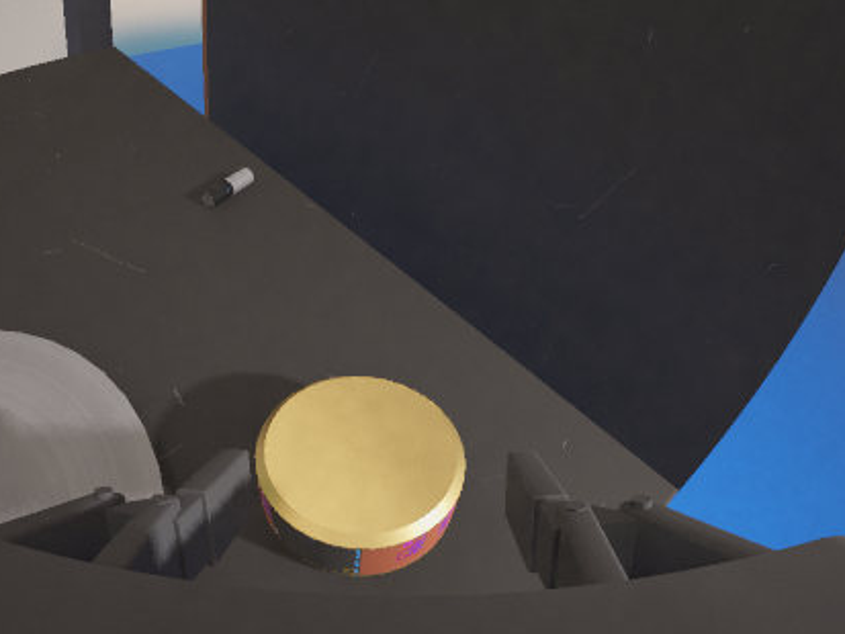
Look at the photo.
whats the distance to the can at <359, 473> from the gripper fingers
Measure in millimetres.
approximately 55 millimetres
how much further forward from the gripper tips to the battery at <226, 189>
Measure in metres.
approximately 0.258 metres
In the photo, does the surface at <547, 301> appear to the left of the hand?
no
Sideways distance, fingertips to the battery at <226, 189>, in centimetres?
left by 13.5 centimetres
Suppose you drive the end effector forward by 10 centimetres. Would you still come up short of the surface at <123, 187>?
yes
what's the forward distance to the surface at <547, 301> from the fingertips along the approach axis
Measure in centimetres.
approximately 37.7 centimetres
